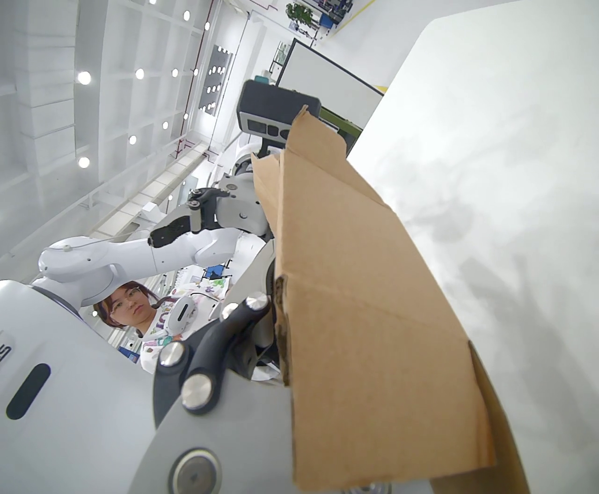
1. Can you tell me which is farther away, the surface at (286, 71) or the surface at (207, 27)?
surface at (207, 27)
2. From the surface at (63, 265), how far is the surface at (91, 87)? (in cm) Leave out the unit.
493
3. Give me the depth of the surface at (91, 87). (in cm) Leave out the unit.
346
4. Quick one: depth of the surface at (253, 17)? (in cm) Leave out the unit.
434
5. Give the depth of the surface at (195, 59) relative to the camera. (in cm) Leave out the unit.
512
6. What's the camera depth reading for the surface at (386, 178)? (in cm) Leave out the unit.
38
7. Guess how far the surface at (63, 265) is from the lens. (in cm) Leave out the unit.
39
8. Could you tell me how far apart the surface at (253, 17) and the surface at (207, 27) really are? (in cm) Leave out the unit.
125
